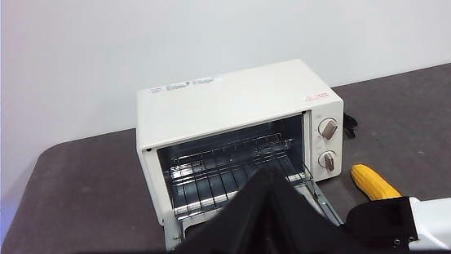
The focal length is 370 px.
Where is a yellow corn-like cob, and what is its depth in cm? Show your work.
Position in the image: (372, 184)
Edges: (365, 193), (380, 176)
Size in pixels = √((380 − 365)² + (193 − 176)²) = 23 px
True size ≈ 4.2 cm
Depth = focal length × true size ÷ size in pixels = 370 × 4.2 ÷ 23 = 67.6 cm
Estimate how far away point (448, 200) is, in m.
0.329
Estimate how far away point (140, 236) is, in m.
0.688
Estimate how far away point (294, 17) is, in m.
0.988
